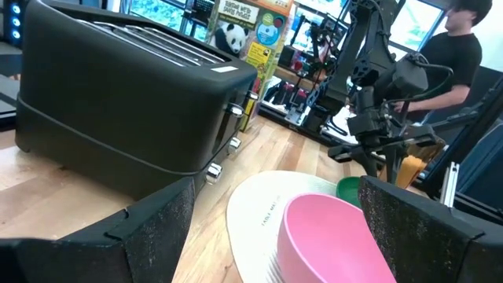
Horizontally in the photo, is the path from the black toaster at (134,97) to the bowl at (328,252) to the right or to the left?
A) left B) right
B) right
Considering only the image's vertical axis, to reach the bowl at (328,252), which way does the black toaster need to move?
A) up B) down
B) down
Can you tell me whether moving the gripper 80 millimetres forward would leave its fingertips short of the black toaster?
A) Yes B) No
A) Yes
